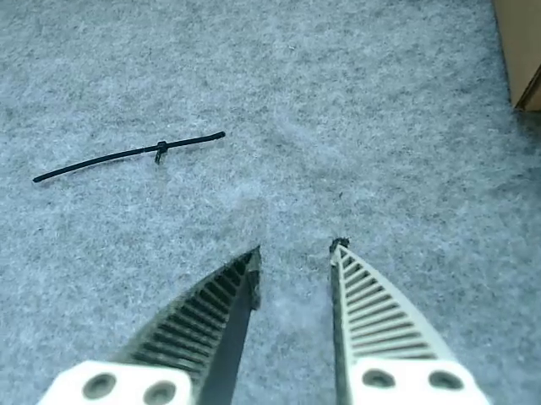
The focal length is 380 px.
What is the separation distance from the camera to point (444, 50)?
0.612 feet

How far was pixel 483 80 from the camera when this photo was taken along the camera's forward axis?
176 millimetres

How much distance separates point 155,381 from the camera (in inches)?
2.88

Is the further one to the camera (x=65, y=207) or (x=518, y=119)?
(x=65, y=207)

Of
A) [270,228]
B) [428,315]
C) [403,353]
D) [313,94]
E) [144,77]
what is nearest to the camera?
[403,353]

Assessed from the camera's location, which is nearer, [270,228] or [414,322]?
[414,322]

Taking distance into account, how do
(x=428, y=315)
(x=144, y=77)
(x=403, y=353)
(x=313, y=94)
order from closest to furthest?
1. (x=403, y=353)
2. (x=428, y=315)
3. (x=313, y=94)
4. (x=144, y=77)

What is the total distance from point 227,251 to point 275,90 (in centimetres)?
8.8

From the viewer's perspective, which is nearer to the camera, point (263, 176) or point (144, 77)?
point (263, 176)

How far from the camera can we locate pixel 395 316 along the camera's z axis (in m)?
0.10

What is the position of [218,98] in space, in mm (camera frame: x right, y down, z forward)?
(-28, -56, 205)

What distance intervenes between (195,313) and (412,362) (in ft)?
0.17

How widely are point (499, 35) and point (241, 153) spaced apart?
0.447 feet

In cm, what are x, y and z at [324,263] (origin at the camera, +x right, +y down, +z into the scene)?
(2.3, 2.6, 16.1)

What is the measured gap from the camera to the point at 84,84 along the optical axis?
0.759ft

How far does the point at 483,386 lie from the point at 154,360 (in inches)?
4.56

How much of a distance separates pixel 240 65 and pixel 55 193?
0.12 m

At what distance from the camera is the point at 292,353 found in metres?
0.15

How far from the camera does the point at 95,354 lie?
16.8 cm

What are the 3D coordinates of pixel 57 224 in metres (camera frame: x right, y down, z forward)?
(-0.110, 0.012, 0.198)

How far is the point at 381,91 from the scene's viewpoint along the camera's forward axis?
186mm

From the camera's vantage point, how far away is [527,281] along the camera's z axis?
14.3 cm

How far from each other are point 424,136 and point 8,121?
24.0cm
